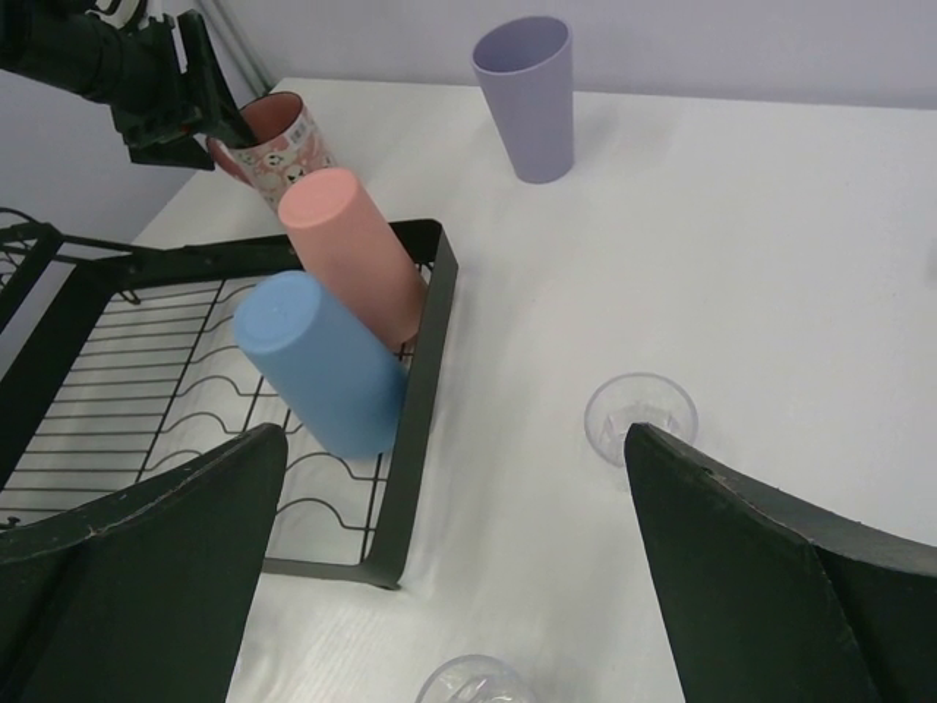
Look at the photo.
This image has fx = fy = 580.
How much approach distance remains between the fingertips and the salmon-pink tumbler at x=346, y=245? Approx. 23.1 cm.
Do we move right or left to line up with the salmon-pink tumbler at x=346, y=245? I'd say left.
